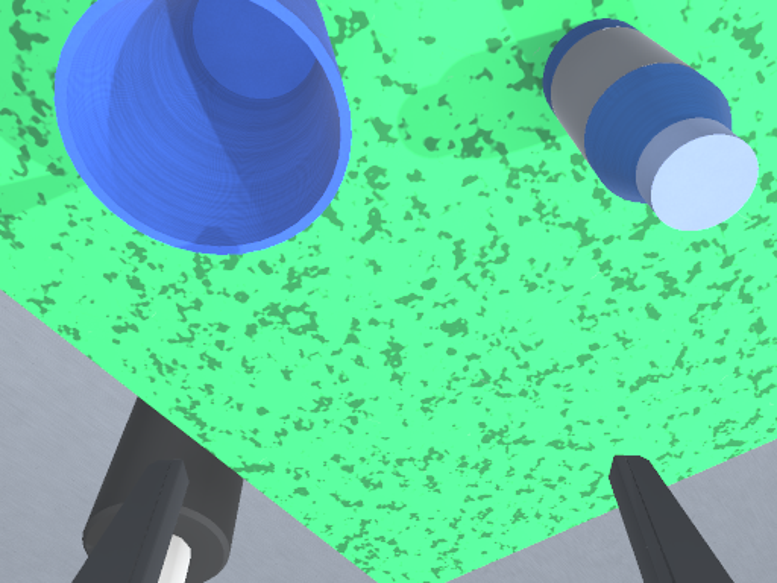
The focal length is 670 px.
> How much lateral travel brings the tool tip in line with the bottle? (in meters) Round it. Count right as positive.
0.08
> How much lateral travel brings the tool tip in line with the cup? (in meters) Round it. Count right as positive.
-0.07
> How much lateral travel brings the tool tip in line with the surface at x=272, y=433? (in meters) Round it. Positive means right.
-0.07
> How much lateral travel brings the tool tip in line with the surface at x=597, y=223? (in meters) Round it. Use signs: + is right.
0.10
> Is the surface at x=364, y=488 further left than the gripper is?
yes
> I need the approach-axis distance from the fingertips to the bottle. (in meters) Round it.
0.12
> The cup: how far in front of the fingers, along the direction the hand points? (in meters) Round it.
0.17
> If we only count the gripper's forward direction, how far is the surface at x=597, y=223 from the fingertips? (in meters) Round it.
0.21
